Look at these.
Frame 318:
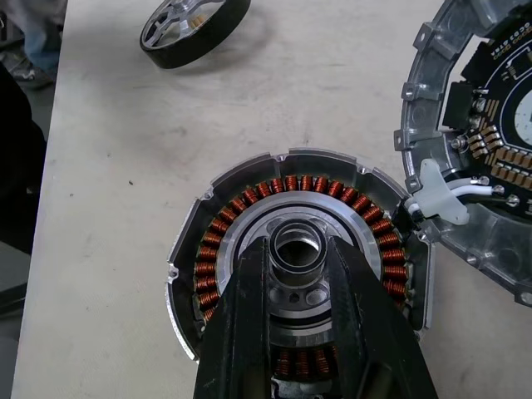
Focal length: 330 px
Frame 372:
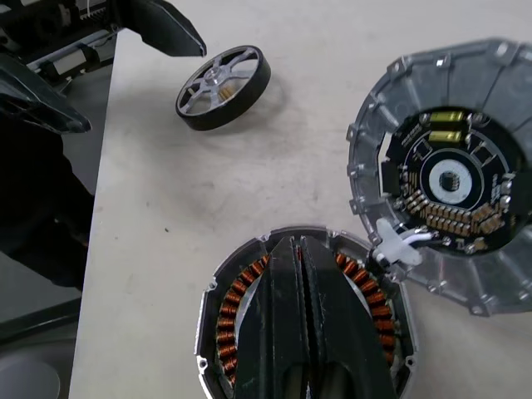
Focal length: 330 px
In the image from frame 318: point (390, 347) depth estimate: 6 cm.
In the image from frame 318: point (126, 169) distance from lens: 18 cm.
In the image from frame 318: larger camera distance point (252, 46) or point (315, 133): Point (252, 46).
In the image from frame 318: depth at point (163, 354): 13 cm.
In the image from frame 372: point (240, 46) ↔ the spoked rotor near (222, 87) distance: 5 cm.
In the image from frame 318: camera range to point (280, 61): 22 cm.
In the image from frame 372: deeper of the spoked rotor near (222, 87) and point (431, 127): The spoked rotor near (222, 87).
